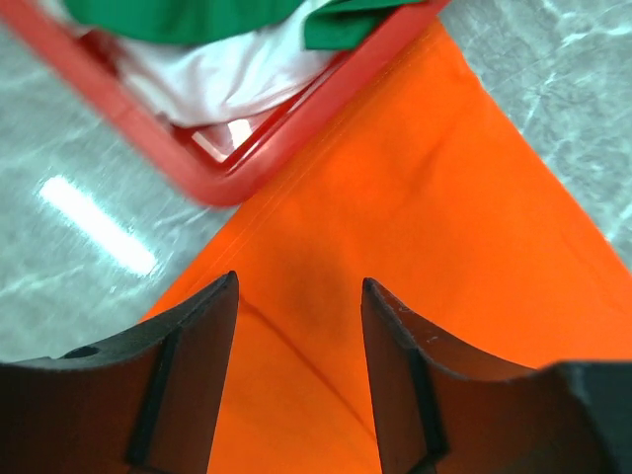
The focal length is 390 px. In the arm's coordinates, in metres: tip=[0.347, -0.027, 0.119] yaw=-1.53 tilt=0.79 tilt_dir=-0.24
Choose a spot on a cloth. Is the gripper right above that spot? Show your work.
Cloth: at (420, 193)
Where the gripper would land: (262, 246)
Error right in the image ≈ 0.109 m
Error up in the image ≈ 0.036 m
Image right, in the arm's axes = (cos(yaw), sin(yaw)) = (cos(-1.53), sin(-1.53)) = (0.041, -0.999)
Image up, in the arm's axes = (-sin(yaw), cos(yaw)) = (0.999, 0.041)
Move = error right × image right + error up × image up = 0.109 × (0.041, -0.999) + 0.036 × (0.999, 0.041) = (0.040, -0.107) m
Goal = tip + move = (0.347, -0.027) + (0.040, -0.107) = (0.387, -0.134) m
Length of the move = √(0.040² + (-0.107)²) = 0.114 m
Lined up (within 0.02 m)? 0.114 ≥ 0.02, so no
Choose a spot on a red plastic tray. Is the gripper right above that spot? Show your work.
Red plastic tray: at (213, 182)
Where the gripper would land: (262, 246)
Error right in the image ≈ -0.030 m
Error up in the image ≈ 0.039 m
Image right, in the arm's axes = (cos(yaw), sin(yaw)) = (cos(-1.53), sin(-1.53)) = (0.041, -0.999)
Image up, in the arm's axes = (-sin(yaw), cos(yaw)) = (0.999, 0.041)
Move = error right × image right + error up × image up = -0.030 × (0.041, -0.999) + 0.039 × (0.999, 0.041) = (0.038, 0.032) m
Goal = tip + move = (0.347, -0.027) + (0.038, 0.032) = (0.385, 0.005) m
Length of the move = √(0.038² + 0.032²) = 0.050 m
Lined up (within 0.02 m)? 0.050 ≥ 0.02, so no
